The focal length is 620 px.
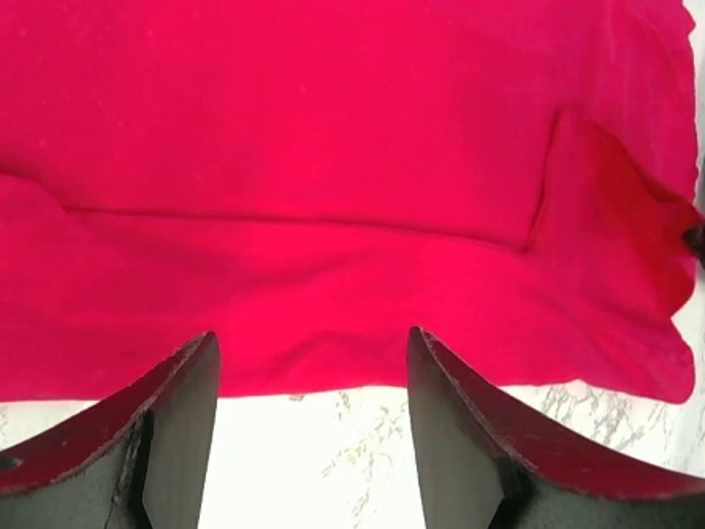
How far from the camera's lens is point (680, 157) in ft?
1.970

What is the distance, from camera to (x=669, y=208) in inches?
21.74

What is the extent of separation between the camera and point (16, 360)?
0.260m

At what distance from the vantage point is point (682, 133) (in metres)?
0.600

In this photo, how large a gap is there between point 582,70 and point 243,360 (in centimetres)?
35.9

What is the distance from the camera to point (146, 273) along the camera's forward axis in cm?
29.3

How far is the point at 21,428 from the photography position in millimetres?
265

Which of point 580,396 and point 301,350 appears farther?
point 580,396

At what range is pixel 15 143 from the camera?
255 mm

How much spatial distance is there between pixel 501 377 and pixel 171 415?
0.391 m

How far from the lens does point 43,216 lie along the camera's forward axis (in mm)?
262

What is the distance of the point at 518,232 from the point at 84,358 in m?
0.314

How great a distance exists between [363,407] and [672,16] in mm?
458

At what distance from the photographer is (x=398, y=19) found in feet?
1.246

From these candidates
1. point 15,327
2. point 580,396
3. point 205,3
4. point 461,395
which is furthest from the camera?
point 580,396

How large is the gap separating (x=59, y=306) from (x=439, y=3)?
0.293m

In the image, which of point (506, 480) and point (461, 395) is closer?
point (506, 480)

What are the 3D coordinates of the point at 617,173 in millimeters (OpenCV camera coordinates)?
(217, -75, 523)

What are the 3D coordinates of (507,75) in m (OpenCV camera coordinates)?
(0.109, -0.134, 0.445)

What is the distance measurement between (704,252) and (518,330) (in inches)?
5.22

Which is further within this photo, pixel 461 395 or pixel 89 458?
pixel 461 395

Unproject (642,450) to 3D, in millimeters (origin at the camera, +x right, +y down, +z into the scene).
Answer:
(278, 179, 608)

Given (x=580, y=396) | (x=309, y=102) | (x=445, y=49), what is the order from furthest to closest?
(x=580, y=396) > (x=445, y=49) > (x=309, y=102)
